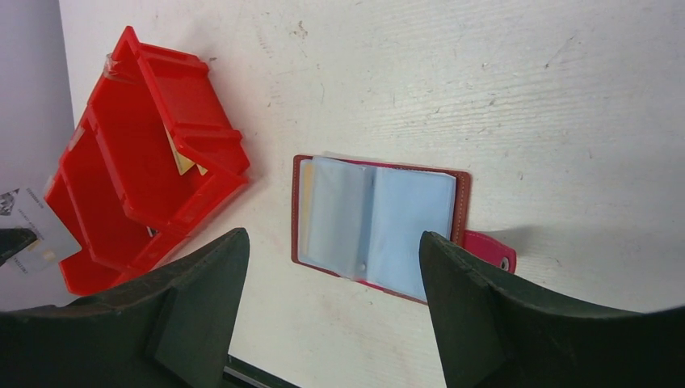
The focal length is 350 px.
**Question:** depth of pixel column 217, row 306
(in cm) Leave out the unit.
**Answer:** 11.1

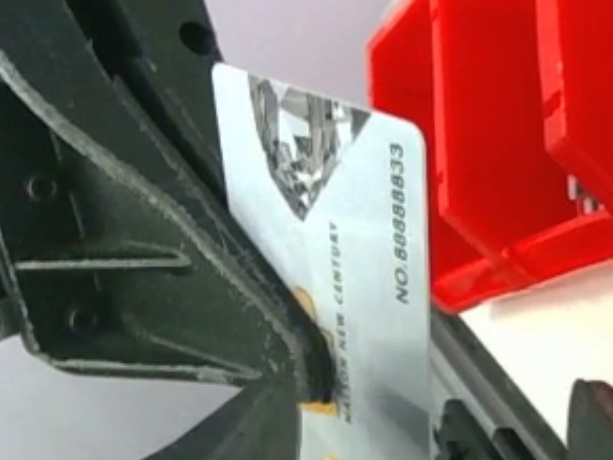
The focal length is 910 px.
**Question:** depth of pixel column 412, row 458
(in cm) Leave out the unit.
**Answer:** 14.8

